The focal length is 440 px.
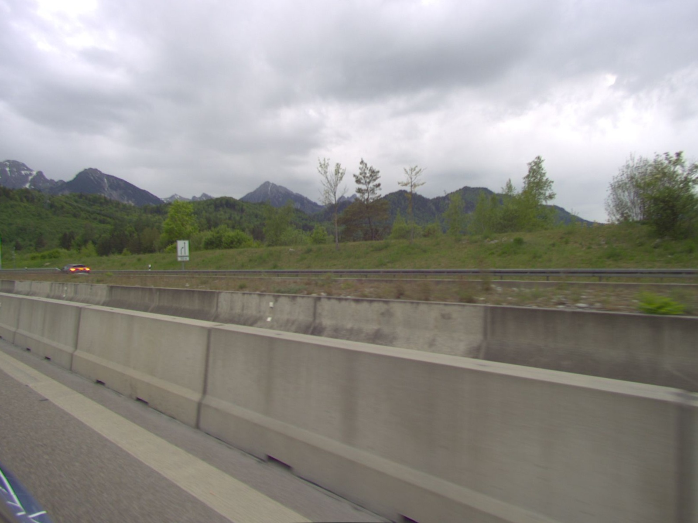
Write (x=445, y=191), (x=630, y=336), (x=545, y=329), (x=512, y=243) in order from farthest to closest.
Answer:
(x=445, y=191) > (x=512, y=243) > (x=545, y=329) > (x=630, y=336)

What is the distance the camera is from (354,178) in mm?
43014

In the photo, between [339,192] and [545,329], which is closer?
[545,329]

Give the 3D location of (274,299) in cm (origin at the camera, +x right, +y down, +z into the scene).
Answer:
(-160, 79, 932)

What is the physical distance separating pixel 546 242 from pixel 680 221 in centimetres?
659

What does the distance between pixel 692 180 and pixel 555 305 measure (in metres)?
21.1

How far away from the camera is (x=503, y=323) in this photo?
6.03 m

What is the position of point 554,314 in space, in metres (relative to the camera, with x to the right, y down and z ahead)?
(2.64, 0.65, 5.61)

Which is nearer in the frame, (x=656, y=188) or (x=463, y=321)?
(x=463, y=321)

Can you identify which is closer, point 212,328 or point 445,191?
point 212,328

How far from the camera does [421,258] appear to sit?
98.4ft

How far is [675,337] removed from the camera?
4769mm

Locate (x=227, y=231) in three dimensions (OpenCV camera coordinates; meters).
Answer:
(-16.41, -3.88, 58.37)

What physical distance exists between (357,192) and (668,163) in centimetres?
2557

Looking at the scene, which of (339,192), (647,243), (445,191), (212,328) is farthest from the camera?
(445,191)

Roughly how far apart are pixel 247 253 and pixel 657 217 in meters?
35.8

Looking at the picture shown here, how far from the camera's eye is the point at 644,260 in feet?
68.6

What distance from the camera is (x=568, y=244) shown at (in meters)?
25.8

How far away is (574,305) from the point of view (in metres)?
5.77

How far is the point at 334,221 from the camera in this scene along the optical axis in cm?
4453

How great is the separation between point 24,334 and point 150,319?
4.37 m

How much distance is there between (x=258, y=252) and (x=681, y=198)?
3521cm

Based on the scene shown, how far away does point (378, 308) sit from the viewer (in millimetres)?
7477
